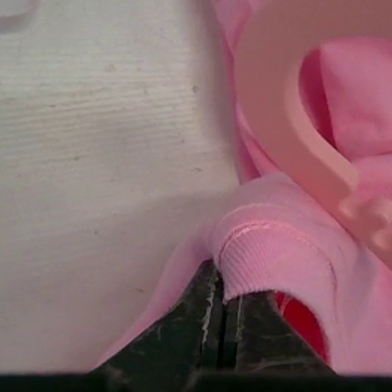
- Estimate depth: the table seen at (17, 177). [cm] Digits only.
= 26.2
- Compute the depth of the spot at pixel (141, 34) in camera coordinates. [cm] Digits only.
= 27.6
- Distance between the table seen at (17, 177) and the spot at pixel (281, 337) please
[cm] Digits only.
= 19.5
